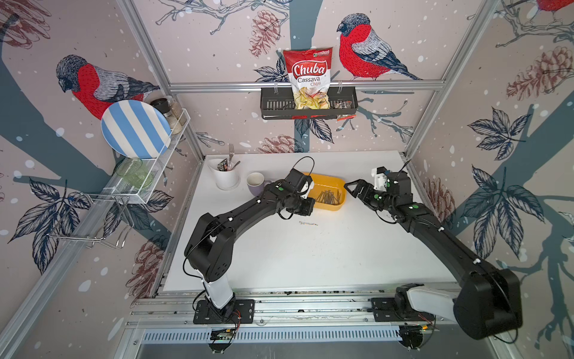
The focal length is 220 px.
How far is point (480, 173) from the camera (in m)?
0.80
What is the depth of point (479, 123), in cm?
79.5
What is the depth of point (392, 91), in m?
1.02
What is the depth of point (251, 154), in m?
1.27
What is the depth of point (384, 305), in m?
0.76
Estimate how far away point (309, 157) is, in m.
0.74
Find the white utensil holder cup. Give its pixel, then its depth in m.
(225, 179), 1.019 m
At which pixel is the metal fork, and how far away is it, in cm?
(230, 147), 107.3 cm
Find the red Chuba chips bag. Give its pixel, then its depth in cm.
(311, 91), 86.9 cm
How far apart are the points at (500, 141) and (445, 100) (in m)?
0.34
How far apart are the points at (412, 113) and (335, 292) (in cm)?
92.3
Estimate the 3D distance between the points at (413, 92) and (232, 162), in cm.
92.5
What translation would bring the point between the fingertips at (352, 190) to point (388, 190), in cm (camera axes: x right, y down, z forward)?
6.6, -1.5, -17.1
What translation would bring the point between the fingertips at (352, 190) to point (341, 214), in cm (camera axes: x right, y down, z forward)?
-0.5, 12.5, 16.3
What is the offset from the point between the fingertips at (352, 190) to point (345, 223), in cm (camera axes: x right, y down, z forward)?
0.6, 15.9, 13.3
